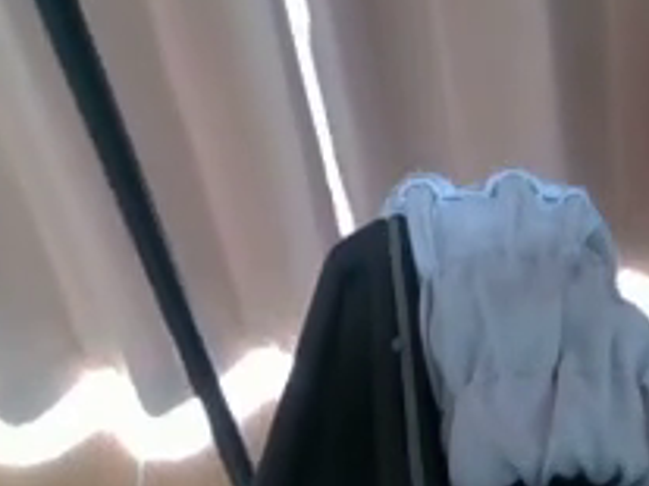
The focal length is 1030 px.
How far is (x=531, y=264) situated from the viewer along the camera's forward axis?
0.404 ft

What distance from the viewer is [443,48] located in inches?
35.98

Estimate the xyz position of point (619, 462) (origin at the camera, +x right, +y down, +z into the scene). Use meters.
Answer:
(0.028, 0.021, 0.095)

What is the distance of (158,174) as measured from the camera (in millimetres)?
977

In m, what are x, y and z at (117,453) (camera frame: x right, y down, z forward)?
(-0.243, 0.249, 1.207)

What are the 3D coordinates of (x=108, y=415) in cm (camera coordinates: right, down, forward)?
(-25.4, 20.4, 120.5)

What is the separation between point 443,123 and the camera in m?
0.96

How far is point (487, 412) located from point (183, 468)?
110.9cm

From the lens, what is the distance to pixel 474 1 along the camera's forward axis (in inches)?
34.53

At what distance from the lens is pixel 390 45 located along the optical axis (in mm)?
915

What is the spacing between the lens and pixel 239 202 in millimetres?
1023

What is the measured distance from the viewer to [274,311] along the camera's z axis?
1122 mm

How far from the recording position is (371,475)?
0.10m
